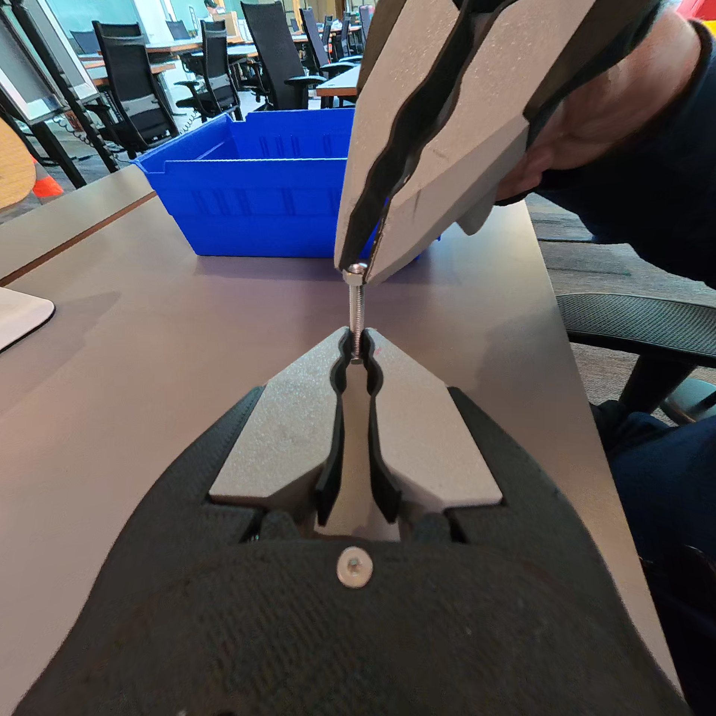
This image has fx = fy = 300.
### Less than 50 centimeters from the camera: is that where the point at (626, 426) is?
Yes

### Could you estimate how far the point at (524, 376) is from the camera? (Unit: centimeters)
22.2 centimeters

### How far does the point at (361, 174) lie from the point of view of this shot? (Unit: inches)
4.2 inches

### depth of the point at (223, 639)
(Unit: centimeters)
4.2 centimeters

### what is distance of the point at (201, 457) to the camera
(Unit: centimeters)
7.2 centimeters

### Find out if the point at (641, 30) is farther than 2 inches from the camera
Yes

